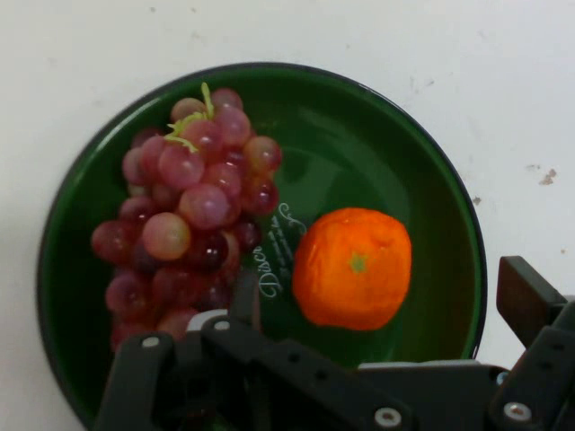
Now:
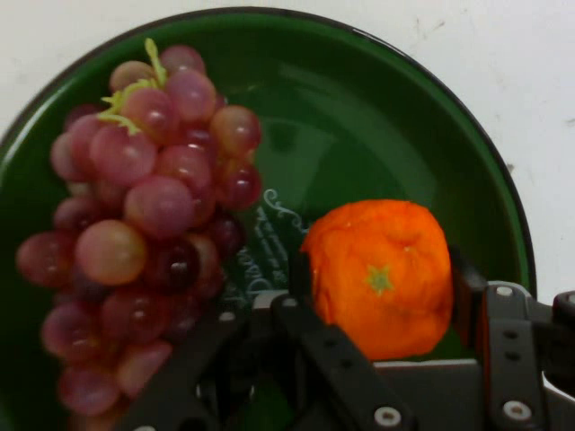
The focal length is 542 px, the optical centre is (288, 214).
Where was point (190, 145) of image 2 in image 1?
[227, 163]
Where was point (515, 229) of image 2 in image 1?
[472, 247]
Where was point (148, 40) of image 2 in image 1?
[204, 84]
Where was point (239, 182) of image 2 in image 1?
[261, 194]
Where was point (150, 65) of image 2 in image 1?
[203, 102]
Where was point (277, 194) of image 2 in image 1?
[289, 207]
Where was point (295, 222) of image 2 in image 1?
[301, 230]
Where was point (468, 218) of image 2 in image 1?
[439, 237]
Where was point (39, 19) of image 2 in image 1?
[114, 56]
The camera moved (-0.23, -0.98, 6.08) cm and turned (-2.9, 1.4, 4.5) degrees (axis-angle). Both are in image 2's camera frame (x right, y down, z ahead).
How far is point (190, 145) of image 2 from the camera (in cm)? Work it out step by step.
Same point in image 1: (227, 163)
Lens distortion: small
Corrected for the turn = (227, 163) rotated by (2.9, -1.4, -4.5) degrees = (208, 141)
Parallax in x = 208 - 190 = 18 px
Pixels from centre = 208 - 288 = -80 px
Depth = (focal length * move right - pixels from centre * move ahead) / parallax = (542 * (-0.23) - (-80) * 6.08) / 18 = (-124.66 - (-486.4)) / 18 = 361.74 / 18 = 20.1 cm
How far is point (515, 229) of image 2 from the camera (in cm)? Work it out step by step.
Same point in image 1: (472, 247)
Lens distortion: small
Corrected for the turn = (472, 247) rotated by (2.9, -1.4, -4.5) degrees = (458, 206)
Parallax in x = 458 - 515 = -57 px
Pixels from centre = 458 - 288 = 170 px
Depth = (focal length * move right - pixels from centre * move ahead) / parallax = (542 * (-0.23) - 170 * 6.08) / (-57) = (-124.66 - 1033.6) / (-57) = -1158.26 / (-57) = 20.3 cm
